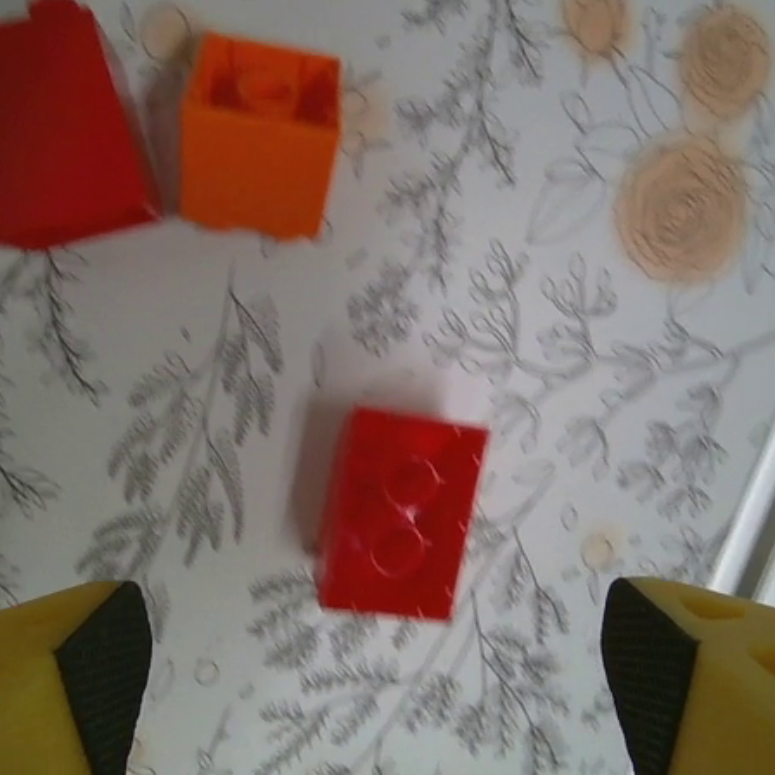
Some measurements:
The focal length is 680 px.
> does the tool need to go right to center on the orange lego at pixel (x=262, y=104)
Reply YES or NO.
NO.
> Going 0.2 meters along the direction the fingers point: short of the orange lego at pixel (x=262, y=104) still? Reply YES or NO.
NO.
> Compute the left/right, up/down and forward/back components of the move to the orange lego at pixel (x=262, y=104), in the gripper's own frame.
0.023 meters to the left, 0.059 meters up, 0.079 meters forward.
